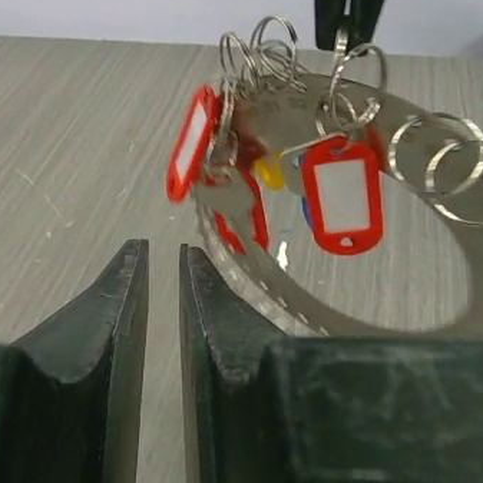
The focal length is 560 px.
If a tool must reach the yellow tag at column 270, row 172 from the side facing the red key tag at column 343, row 185, is that right or left, from the camera's view? right
In this frame rotated by 180 degrees, is the red key tag at column 343, row 185 to the right or left of the yellow tag at column 270, row 172? left
